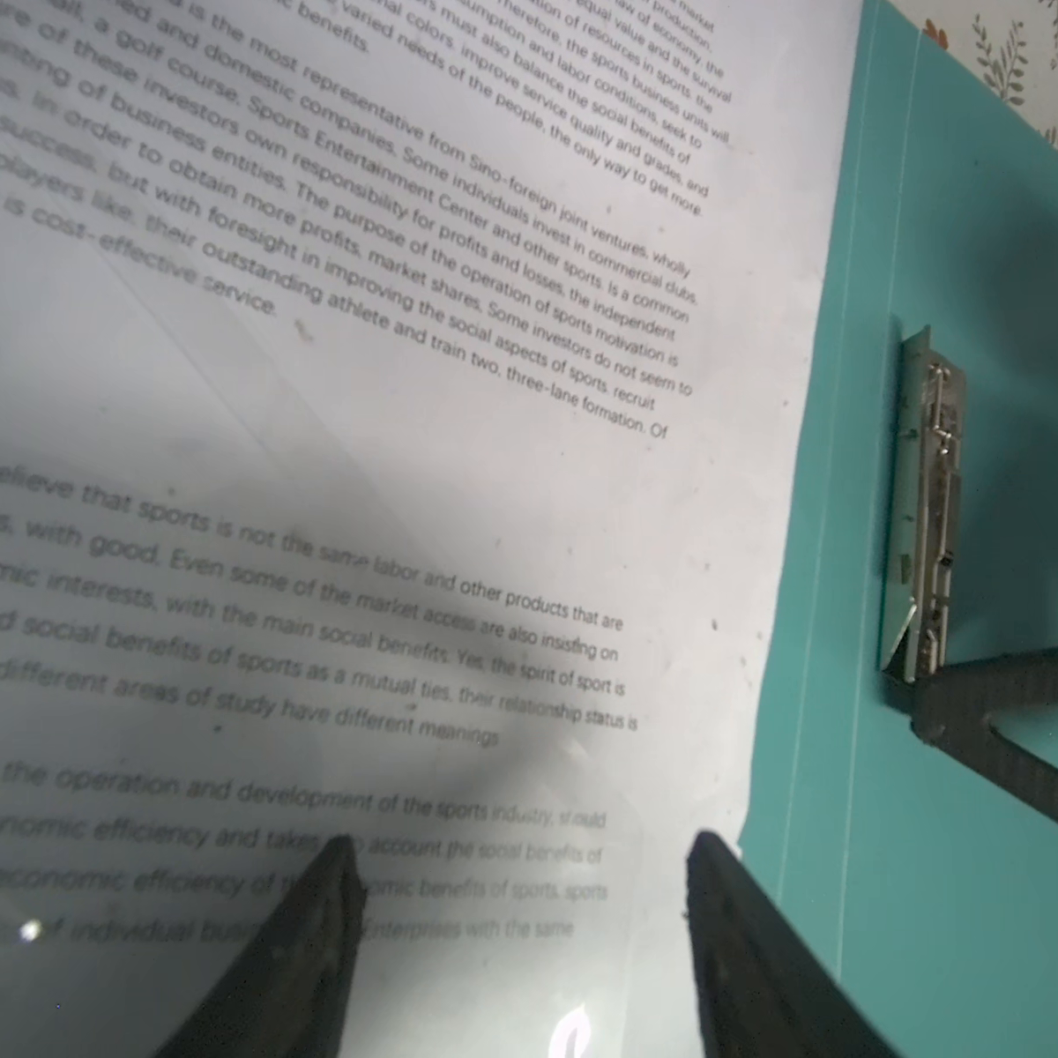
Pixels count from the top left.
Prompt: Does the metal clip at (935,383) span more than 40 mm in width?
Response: no

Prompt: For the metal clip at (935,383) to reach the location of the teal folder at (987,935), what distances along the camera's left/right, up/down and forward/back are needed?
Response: right by 14 mm, down by 151 mm, back by 3 mm

